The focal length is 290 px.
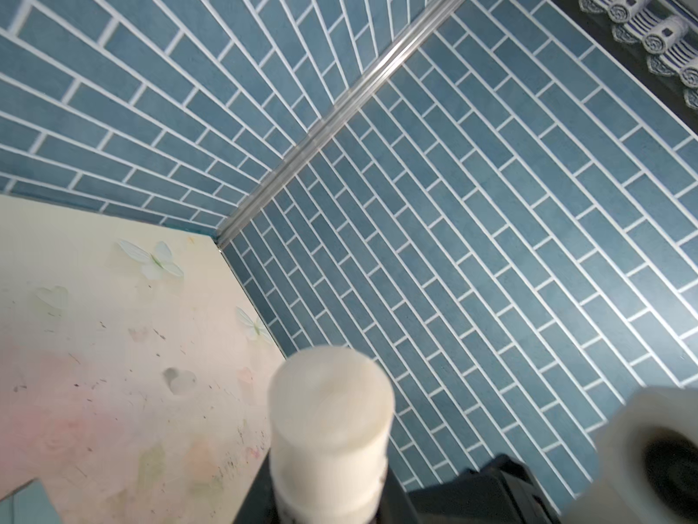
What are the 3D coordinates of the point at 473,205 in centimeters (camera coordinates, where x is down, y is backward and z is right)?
(-10.6, -64.7, 25.5)

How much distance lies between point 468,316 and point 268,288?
1.578ft

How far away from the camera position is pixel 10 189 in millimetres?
373

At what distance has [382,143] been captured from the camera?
700 millimetres

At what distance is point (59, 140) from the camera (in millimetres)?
372

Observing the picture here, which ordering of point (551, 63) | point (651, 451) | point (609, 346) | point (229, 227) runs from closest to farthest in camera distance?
point (651, 451) < point (609, 346) < point (551, 63) < point (229, 227)

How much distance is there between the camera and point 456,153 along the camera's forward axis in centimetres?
66.1

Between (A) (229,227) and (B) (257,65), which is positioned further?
(A) (229,227)

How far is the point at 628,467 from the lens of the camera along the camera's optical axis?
0.306ft

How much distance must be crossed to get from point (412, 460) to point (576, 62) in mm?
809

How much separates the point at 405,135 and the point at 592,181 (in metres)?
0.359

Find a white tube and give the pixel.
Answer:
[330,418]

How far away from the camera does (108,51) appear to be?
0.344 m

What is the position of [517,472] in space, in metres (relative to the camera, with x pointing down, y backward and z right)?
(0.098, -0.146, 0.083)

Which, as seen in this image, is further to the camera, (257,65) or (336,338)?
(336,338)

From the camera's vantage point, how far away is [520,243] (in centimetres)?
62.2

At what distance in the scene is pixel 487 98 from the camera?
0.655 meters

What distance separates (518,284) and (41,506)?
73.5 cm
